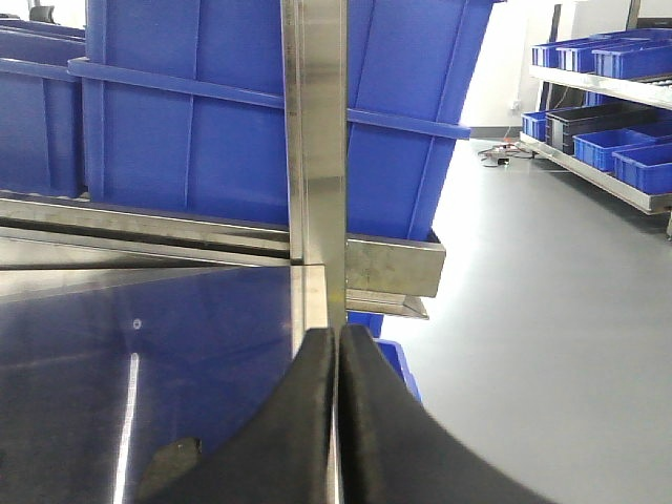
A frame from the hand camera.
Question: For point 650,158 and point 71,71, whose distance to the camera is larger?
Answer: Point 650,158.

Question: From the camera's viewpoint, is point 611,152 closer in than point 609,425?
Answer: No.

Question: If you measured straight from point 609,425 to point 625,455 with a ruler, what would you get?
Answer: Roughly 12 cm.

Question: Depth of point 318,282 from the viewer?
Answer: Roughly 55 cm.

